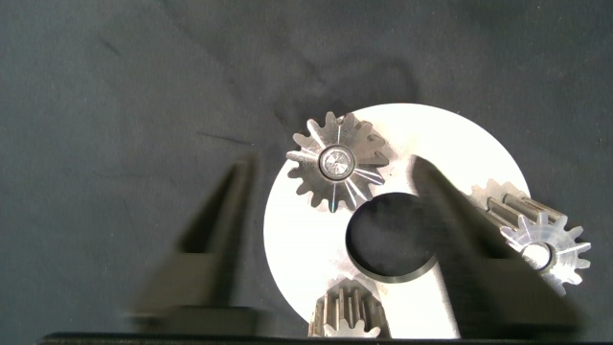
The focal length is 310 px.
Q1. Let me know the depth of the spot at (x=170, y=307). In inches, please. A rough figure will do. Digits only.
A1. 3

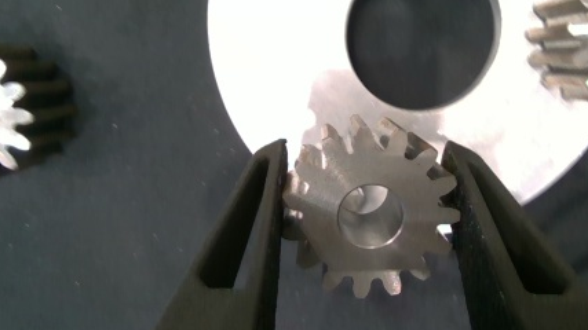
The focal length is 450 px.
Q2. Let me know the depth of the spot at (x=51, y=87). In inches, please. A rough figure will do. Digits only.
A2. 6

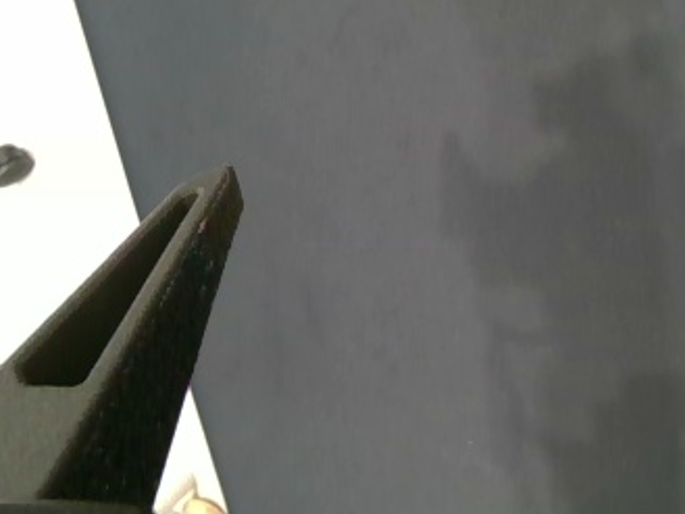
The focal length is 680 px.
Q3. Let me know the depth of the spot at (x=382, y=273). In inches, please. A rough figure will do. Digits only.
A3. 14

